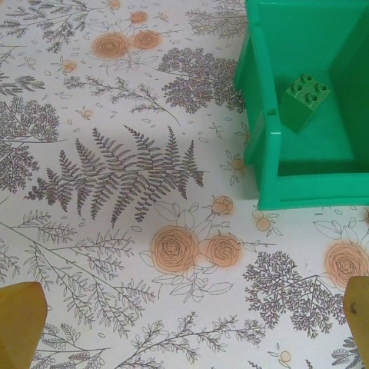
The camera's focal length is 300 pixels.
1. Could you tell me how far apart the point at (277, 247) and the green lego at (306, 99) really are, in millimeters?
134 millimeters
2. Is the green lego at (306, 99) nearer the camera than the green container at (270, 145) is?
no
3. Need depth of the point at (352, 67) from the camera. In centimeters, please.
28.6 centimeters
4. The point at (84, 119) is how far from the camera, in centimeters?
29.8 centimeters
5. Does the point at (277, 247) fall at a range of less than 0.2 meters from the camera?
no
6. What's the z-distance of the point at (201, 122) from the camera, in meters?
0.301 meters
